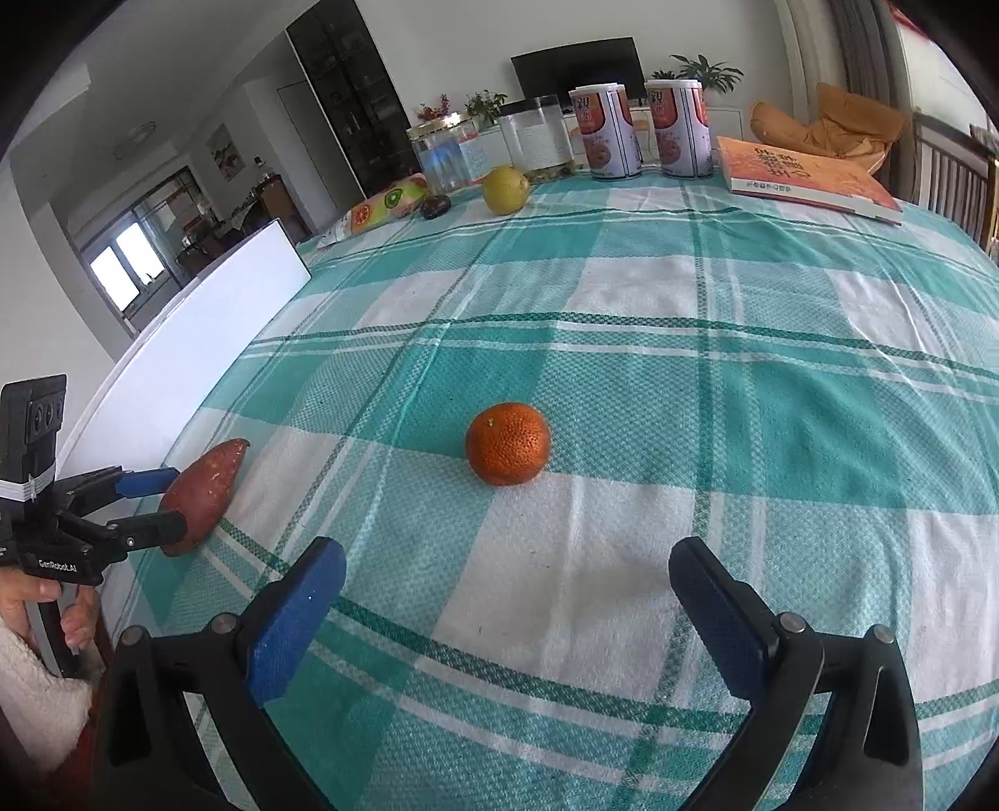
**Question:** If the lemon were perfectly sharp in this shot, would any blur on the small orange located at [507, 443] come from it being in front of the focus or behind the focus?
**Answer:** In front of the focus

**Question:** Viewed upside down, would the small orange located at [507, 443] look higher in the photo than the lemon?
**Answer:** Yes

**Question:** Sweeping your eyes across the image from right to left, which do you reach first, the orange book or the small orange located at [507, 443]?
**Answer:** The orange book

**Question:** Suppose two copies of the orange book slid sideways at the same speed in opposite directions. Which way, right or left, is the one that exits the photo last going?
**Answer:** Left

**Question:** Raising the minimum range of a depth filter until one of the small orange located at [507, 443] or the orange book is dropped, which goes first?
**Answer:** The small orange

